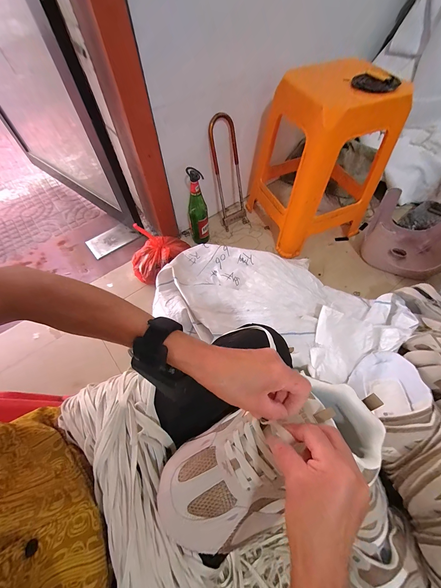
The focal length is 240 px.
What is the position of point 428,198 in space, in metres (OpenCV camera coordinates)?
(0.889, -0.397, 1.054)

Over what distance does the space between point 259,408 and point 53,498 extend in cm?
21.3

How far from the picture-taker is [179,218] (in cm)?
104.9

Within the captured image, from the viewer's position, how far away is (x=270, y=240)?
3.322 feet

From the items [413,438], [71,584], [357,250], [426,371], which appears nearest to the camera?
[71,584]

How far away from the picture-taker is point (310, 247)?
962 mm

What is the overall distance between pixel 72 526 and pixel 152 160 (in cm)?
107.7

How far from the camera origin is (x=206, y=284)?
2.429 ft

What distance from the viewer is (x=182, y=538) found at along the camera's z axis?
23.5 cm

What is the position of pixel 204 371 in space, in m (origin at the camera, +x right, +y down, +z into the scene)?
(-0.015, 0.074, 0.214)

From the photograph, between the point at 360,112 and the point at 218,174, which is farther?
the point at 218,174

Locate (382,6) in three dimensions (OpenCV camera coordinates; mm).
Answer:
(711, -1252, 1141)

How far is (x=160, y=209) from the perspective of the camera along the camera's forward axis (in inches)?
45.48

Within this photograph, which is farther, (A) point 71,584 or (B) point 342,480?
(A) point 71,584

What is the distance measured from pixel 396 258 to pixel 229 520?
1075mm

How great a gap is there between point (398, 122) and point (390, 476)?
888 mm

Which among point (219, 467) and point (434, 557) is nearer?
point (219, 467)

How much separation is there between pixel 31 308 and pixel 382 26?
1.841 m

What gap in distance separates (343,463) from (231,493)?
0.134 meters

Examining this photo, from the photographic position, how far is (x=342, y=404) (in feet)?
0.988

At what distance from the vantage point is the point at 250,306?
712 millimetres

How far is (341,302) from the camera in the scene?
81.0cm

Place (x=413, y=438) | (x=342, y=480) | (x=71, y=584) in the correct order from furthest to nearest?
(x=413, y=438), (x=71, y=584), (x=342, y=480)
